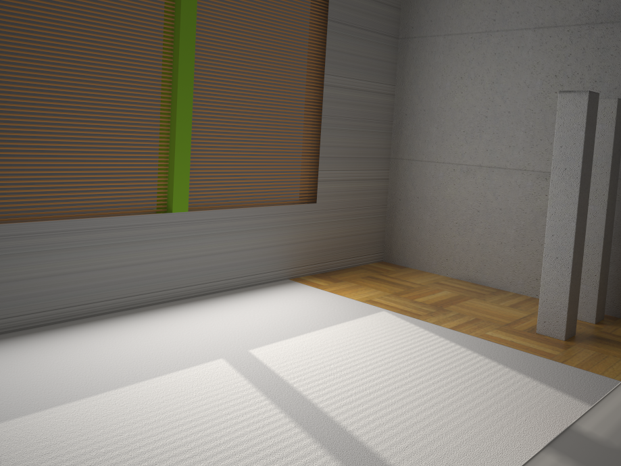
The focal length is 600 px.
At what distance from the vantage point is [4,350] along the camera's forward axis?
3.39 metres

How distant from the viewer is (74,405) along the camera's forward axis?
281 cm

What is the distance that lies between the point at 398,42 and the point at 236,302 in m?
3.18

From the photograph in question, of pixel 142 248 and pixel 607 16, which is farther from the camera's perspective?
pixel 607 16

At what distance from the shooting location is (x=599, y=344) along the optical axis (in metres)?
4.10

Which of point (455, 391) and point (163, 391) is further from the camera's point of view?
point (455, 391)

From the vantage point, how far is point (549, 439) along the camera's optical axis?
2.77 meters

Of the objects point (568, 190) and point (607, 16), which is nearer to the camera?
point (568, 190)

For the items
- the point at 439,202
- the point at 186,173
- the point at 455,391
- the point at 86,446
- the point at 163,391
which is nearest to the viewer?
the point at 86,446

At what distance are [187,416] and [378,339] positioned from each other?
5.03ft

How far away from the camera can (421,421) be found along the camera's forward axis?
2.87 meters

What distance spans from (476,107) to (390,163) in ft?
3.60

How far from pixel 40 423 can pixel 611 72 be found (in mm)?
4541

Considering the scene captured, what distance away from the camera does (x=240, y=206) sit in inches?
201

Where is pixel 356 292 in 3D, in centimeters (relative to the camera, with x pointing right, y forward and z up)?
(38, 503, -49)

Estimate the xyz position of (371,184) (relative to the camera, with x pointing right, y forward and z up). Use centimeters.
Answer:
(62, 599, 49)

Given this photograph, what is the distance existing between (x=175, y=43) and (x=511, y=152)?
3.01 metres

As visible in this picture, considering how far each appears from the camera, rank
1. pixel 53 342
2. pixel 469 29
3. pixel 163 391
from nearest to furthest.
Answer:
pixel 163 391, pixel 53 342, pixel 469 29

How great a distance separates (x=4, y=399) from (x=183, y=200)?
6.28 feet

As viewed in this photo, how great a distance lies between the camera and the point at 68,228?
3801 millimetres

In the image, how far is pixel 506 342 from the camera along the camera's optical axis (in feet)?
13.3

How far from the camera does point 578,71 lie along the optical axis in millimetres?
4774

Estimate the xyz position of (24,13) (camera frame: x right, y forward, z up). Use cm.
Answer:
(-169, 344, 130)
